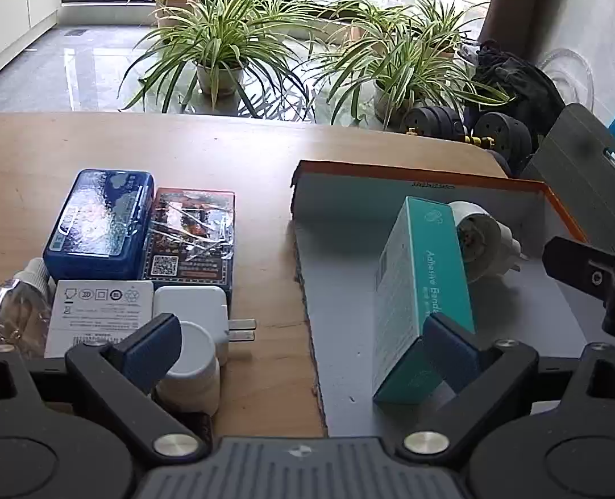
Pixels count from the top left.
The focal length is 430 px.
Out of the orange-edged cardboard tray at pixel <419, 181> and the teal adhesive-bandage box at pixel <422, 294>, the one further from the camera is the orange-edged cardboard tray.
Seen from the camera, the white plug adapter at pixel <482, 240> lies at a depth of 271 mm.
Measured from the camera, the closer of the dark folded board at pixel <613, 198> and the red card pack at pixel <192, 240> is the red card pack.
The white box at pixel <101, 317> is at a depth of 203 mm.
Measured from the camera, the wooden table at pixel <107, 147> is 340 mm away.
The nearer to the camera, of the white jar at pixel <189, 371> and the blue tin at pixel <101, 226>, is the white jar.
